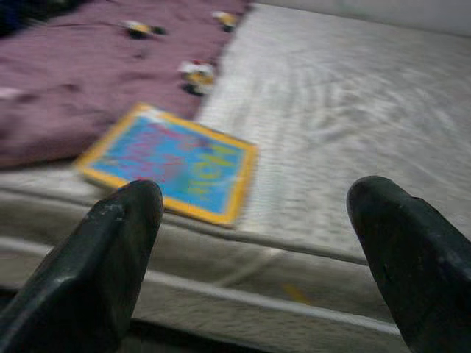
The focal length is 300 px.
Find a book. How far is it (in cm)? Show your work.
Position in the image: (200, 165)
Opposite edges: (103, 136), (246, 190)
Size in the image = √((246 - 103)² + (190 - 136)²) = 153 px
True size ≈ 19.6 cm
Distance = focal length · true size / size in the image = 300 · 19.6 / 153 = 38.4 cm
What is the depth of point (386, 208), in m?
0.08
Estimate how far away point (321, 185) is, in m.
0.41
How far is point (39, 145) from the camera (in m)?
0.37
